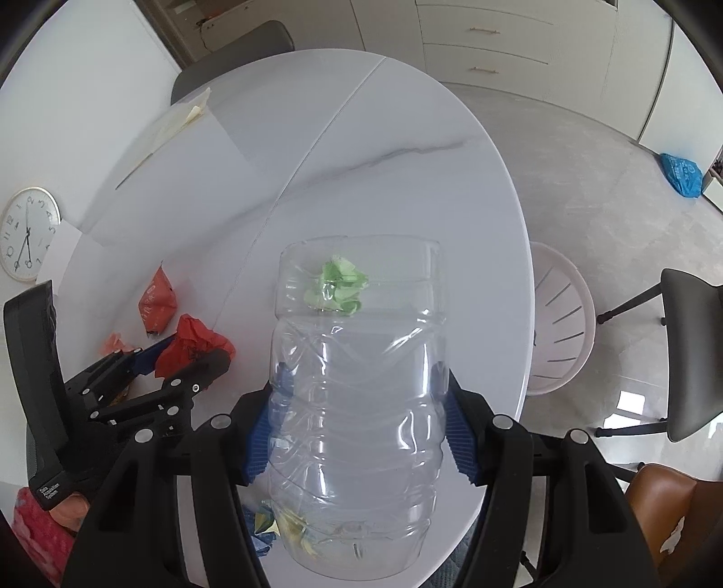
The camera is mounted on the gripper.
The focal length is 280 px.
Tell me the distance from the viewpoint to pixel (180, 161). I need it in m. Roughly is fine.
Pixel (180, 161) sits about 0.36m away.
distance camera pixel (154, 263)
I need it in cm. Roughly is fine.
28cm from the camera.
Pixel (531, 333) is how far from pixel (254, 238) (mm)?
About 244mm.
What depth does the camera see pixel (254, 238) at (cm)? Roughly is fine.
It's about 24cm away.
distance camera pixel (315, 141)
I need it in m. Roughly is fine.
0.28m from the camera.
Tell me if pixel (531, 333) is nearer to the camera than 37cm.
Yes
